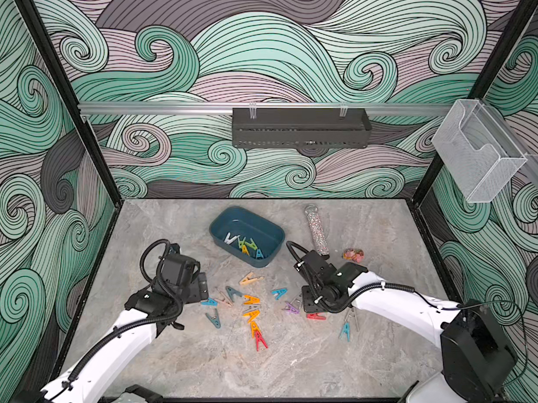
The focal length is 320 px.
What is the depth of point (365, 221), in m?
1.17
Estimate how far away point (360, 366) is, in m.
0.84
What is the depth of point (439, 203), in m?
1.14
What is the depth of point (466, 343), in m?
0.43
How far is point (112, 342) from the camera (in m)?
0.50
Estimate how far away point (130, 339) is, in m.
0.51
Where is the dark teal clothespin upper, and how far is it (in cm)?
(231, 292), 96.8 cm
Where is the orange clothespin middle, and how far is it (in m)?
(251, 315), 0.924 m
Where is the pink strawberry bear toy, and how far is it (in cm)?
(357, 254), 102.5 cm
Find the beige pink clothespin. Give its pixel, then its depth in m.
(226, 300), 0.947 m
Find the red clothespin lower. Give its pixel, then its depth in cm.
(259, 338), 87.9 cm
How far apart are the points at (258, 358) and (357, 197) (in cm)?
74.3
